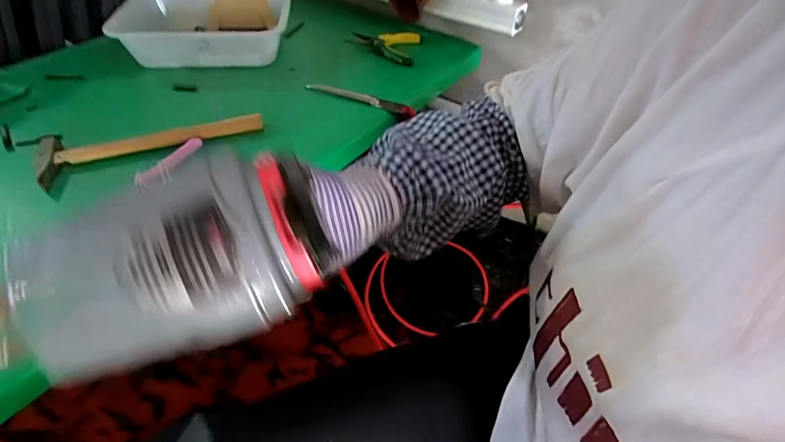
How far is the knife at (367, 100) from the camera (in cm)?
67.1
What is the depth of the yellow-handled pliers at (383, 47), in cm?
79.1
